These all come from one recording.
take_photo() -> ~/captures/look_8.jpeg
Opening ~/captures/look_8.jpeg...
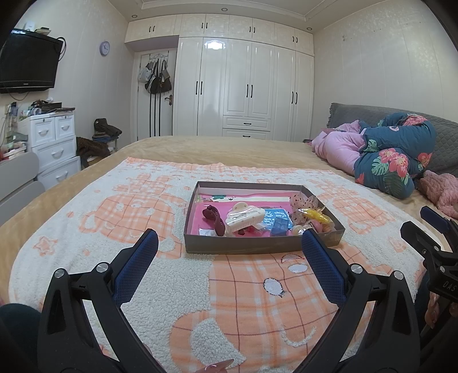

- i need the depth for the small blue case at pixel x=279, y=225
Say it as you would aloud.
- thirty-two centimetres
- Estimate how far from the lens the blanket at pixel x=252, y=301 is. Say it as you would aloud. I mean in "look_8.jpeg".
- eighteen centimetres
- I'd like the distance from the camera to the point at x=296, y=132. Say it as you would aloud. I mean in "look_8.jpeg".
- two hundred eighty-six centimetres
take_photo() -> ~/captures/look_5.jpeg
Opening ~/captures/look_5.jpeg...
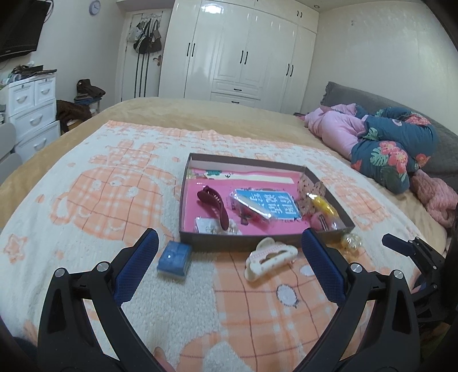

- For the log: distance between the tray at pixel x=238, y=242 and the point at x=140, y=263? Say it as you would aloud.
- sixteen centimetres
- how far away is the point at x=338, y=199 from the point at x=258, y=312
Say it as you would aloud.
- thirty-six centimetres
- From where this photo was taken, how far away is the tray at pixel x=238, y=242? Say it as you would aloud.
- twenty-two centimetres
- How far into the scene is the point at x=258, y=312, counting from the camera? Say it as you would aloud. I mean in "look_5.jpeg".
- fifteen centimetres
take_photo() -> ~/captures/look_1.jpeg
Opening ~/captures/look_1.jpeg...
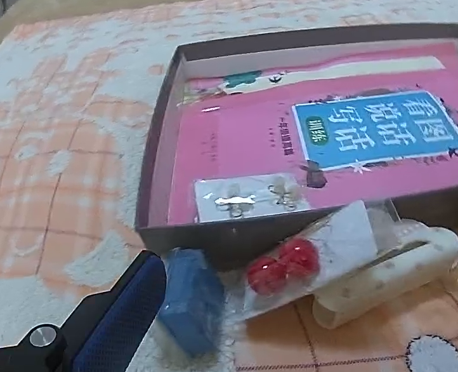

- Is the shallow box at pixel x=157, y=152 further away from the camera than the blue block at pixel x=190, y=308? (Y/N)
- Y
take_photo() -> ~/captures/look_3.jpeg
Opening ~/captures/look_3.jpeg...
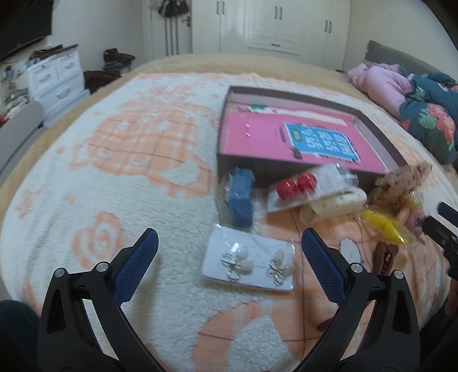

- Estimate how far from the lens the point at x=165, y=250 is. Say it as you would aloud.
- twelve centimetres
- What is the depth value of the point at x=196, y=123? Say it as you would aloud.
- twenty-six centimetres
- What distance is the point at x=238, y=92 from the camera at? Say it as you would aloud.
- thirty-two centimetres
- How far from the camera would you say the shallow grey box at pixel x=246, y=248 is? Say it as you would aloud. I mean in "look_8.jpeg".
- twenty-seven centimetres
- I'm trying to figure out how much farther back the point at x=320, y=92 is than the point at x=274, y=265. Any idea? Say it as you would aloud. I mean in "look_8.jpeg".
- two hundred nineteen centimetres
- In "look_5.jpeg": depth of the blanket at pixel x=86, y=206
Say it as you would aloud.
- twenty-three centimetres
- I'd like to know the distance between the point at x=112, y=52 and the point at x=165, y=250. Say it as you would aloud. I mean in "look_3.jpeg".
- two hundred forty-nine centimetres
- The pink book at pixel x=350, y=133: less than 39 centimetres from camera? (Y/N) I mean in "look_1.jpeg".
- Y
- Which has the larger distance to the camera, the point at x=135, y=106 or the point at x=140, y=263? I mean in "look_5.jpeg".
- the point at x=135, y=106
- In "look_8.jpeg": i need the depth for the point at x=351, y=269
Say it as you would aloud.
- six centimetres
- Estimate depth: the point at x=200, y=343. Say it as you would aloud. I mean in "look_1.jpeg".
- sixteen centimetres
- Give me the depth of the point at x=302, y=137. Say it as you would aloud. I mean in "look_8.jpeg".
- two hundred ninety centimetres
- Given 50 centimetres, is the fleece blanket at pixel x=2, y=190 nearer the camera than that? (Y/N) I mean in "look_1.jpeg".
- Y
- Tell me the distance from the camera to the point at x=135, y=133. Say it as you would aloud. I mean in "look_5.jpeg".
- fifty-three centimetres
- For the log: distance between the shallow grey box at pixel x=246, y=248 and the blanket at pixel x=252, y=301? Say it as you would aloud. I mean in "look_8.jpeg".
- ten centimetres
